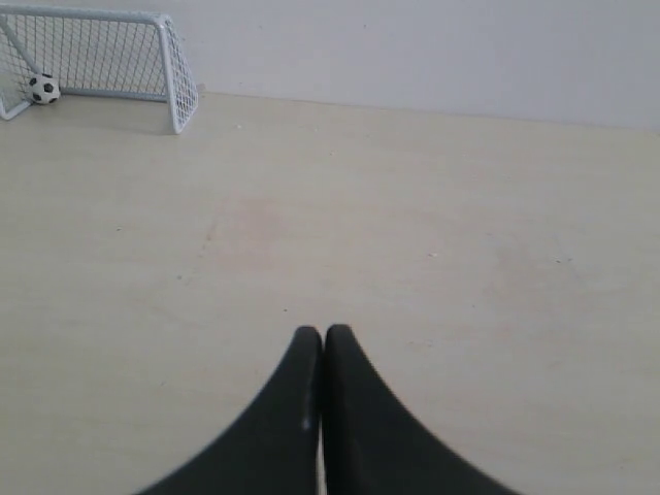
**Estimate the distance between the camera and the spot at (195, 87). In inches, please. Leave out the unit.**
25.5

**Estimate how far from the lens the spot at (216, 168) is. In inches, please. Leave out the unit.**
20.6

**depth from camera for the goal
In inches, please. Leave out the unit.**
25.3

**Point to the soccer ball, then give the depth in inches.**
(43, 89), 24.3 inches

